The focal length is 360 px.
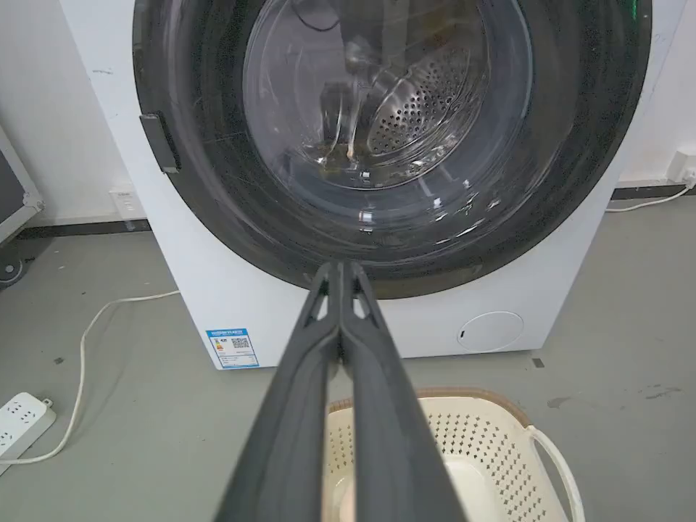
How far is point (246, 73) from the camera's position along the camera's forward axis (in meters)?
0.358

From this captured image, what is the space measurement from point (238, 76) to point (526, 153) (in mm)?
319

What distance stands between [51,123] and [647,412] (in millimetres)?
1445

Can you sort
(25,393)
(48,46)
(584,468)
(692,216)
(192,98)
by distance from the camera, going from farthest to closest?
(692,216) > (48,46) > (25,393) > (584,468) > (192,98)

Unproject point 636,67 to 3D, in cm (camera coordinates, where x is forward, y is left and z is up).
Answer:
(30.6, -26.5, 17.8)

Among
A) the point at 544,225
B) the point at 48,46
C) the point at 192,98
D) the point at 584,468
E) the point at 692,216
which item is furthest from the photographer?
the point at 692,216

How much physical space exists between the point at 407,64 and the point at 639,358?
0.685 m

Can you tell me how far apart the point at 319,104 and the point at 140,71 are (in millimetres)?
180

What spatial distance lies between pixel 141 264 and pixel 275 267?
71.2 cm

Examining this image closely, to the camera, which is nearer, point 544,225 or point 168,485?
point 544,225

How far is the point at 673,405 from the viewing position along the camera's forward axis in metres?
0.578

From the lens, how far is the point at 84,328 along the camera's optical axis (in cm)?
80.4

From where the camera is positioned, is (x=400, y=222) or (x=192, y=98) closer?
(x=192, y=98)

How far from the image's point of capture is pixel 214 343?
599mm

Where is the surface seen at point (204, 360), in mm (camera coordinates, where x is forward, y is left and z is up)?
(709, 289, -200)

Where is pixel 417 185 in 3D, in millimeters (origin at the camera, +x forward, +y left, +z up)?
(468, -91, 99)

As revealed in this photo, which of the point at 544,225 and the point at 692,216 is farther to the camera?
the point at 692,216

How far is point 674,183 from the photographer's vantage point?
101.6 centimetres

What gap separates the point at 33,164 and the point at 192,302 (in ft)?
2.747

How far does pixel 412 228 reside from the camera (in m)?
0.449

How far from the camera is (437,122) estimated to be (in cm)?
42.6

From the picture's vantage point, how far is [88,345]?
0.762m

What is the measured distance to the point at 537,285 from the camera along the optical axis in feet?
1.780
